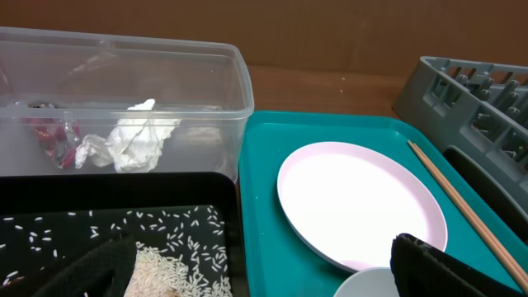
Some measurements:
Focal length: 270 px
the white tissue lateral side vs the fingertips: left
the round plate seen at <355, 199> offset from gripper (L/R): 4 inches right
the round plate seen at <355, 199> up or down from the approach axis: down
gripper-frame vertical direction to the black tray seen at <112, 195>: down
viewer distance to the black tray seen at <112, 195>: 10 inches
